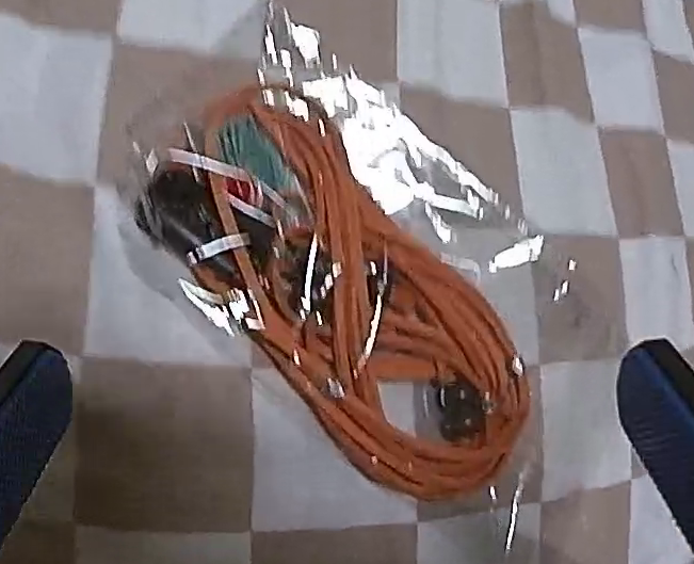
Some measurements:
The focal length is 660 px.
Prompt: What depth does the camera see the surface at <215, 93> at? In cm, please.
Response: Roughly 15 cm

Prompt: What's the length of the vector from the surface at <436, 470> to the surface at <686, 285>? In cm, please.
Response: Roughly 12 cm

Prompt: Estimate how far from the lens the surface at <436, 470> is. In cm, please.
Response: Roughly 16 cm

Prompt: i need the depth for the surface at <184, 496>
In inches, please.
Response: Roughly 5 in

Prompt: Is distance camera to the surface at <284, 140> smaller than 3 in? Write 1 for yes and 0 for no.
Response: 0

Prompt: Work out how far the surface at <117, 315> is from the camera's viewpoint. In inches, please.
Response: Roughly 5 in

